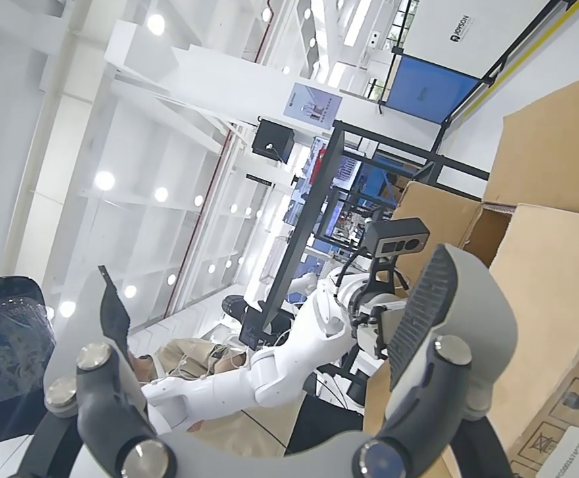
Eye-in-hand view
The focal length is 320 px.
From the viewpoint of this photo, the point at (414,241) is 387 millimeters away.
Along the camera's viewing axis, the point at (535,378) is 218 millimeters out.
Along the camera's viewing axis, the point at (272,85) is 3944 millimeters out.
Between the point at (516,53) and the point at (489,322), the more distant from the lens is the point at (516,53).
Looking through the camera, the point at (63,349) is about 82 millimeters away.
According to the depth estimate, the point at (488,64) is 3140 millimeters from the camera.
